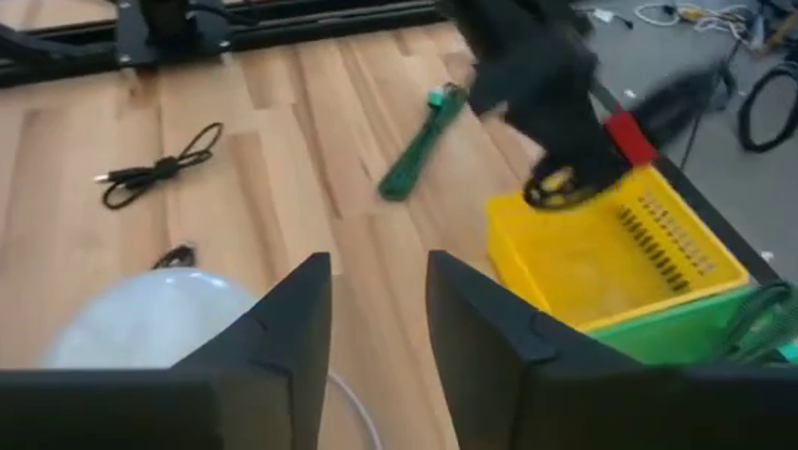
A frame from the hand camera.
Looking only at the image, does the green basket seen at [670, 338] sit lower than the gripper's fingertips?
yes
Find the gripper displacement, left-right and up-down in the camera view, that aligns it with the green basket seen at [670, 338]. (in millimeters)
right 223 millimetres, down 157 millimetres
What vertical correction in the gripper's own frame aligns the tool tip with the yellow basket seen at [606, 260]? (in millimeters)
down 136 millimetres
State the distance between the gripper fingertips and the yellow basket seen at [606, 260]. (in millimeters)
353 millimetres
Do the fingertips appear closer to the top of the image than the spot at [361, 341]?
yes
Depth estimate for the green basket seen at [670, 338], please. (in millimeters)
329 millimetres
